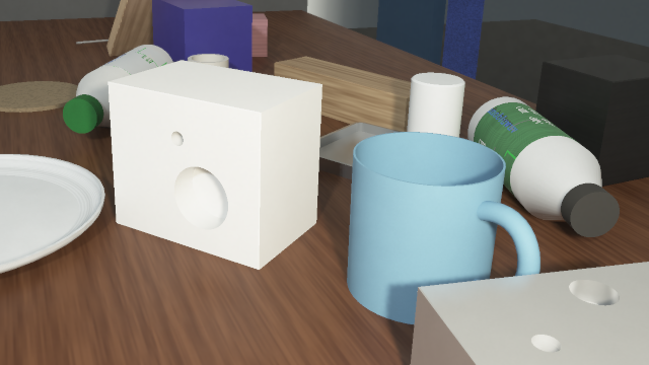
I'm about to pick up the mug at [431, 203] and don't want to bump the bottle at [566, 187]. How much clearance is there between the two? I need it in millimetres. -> 64
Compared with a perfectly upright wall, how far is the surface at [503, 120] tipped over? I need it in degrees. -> 53
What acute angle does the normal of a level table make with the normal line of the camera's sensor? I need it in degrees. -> 67
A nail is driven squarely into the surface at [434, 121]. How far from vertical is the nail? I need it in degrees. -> 90
